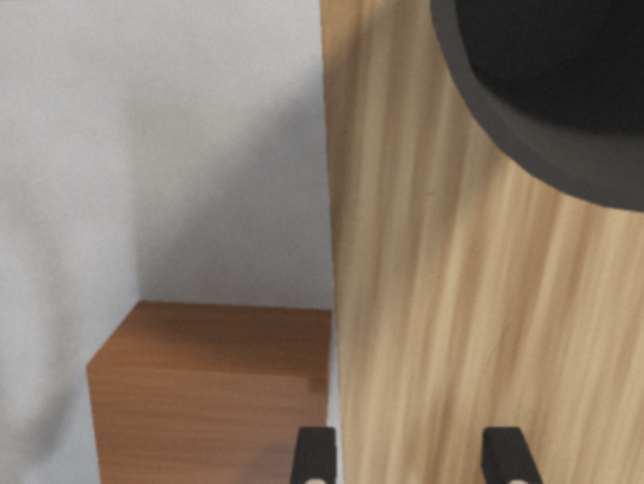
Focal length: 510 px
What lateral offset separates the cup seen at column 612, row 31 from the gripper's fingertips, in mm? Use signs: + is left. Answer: -53
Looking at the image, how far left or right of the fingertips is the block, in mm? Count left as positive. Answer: 55
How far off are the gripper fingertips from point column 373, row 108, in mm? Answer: 95
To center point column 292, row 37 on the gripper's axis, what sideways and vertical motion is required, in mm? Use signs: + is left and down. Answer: [33, -103]
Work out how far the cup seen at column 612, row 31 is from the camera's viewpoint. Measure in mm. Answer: 137
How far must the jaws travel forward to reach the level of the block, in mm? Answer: 8
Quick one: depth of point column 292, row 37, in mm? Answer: 147
